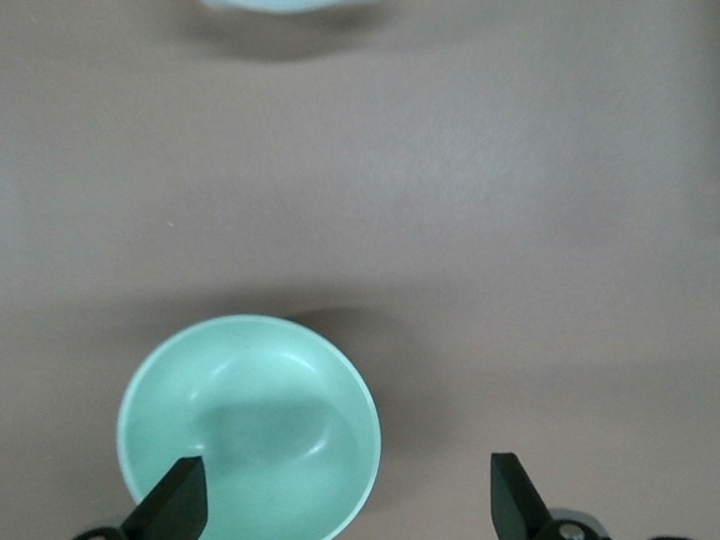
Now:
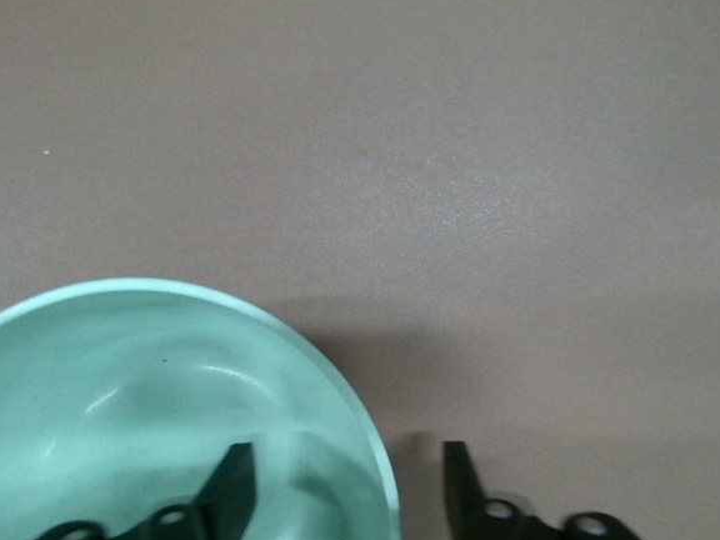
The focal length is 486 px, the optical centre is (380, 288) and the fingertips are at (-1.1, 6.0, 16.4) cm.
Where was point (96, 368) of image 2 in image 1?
[214, 352]
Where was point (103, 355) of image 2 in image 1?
[218, 346]
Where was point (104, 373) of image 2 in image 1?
[218, 355]
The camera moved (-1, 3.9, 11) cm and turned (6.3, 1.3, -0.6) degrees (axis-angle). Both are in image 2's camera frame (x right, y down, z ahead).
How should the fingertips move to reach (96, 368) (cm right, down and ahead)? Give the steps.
Match in image 1: (214, 352)
Lens distortion: small
Without the rotation = (214, 352) rotated by (-6.3, -1.3, 0.6) degrees = (197, 406)
Shift in x = 197 - 96 = 101 px
Pixels from centre = 197 - 380 = -183 px
Depth = (focal length * move right - pixels from centre * move ahead) / shift = (486 * (-1) - (-183) * 11) / 101 = (-486 - (-2013)) / 101 = 1527 / 101 = 15.1 cm
Right of the camera = (x - centre x) * depth / focal length = (96 - 380) * 15.1 / 486 = -8.8 cm
Down from the camera = (y - centre y) * depth / focal length = (368 - 288) * 15.1 / 486 = 2.5 cm
Offset = (right, down, depth) - fingertips = (-8.8, 2.5, 15.1) - (-1.1, 6.0, 16.4) = (-7.7, -3.5, -1.3) cm
Between the fingers? no
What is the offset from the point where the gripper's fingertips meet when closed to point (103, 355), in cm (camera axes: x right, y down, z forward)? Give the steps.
Match in image 1: (218, 346)
Lens distortion: small
Without the rotation = (218, 346) rotated by (-6.3, -1.3, 0.6) degrees = (201, 400)
Shift in x = 201 - 103 = 98 px
Pixels from centre = 201 - 380 = -179 px
Depth = (focal length * move right - pixels from centre * move ahead) / shift = (486 * (-1) - (-179) * 11) / 98 = (-486 - (-1969)) / 98 = 1483 / 98 = 15.1 cm
Right of the camera = (x - centre x) * depth / focal length = (103 - 380) * 15.1 / 486 = -8.6 cm
Down from the camera = (y - centre y) * depth / focal length = (355 - 288) * 15.1 / 486 = 2.1 cm
Offset = (right, down, depth) - fingertips = (-8.6, 2.1, 15.1) - (-1.1, 6.0, 16.4) = (-7.5, -3.9, -1.3) cm
Between the fingers? no
